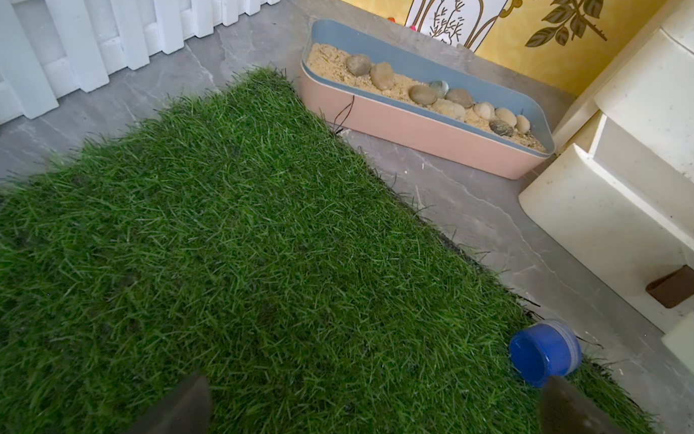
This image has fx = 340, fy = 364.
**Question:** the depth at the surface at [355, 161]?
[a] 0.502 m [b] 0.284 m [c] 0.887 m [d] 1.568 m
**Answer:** [b]

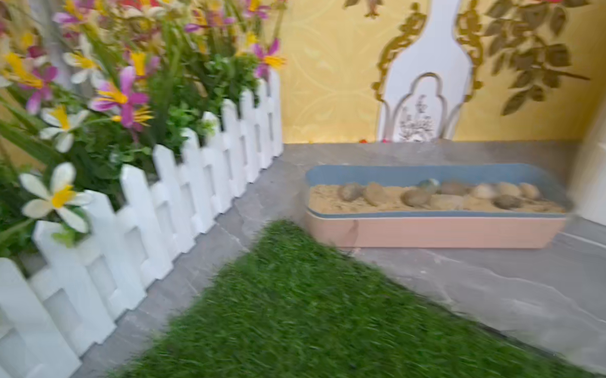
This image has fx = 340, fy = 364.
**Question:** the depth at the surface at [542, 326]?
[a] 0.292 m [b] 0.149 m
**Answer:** [a]

